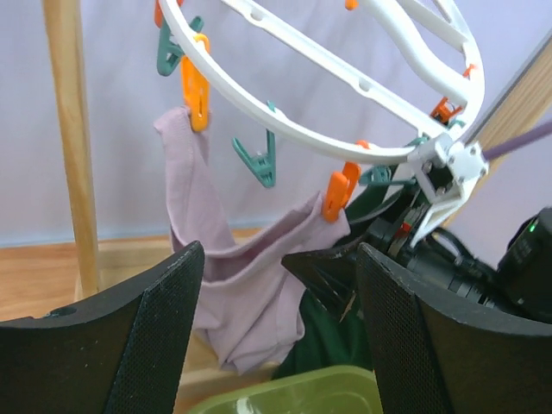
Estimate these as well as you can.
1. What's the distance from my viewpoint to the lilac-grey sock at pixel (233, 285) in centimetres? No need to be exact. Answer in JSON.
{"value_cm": 34}
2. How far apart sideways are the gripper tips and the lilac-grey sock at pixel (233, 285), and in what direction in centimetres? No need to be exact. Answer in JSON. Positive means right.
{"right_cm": -5}
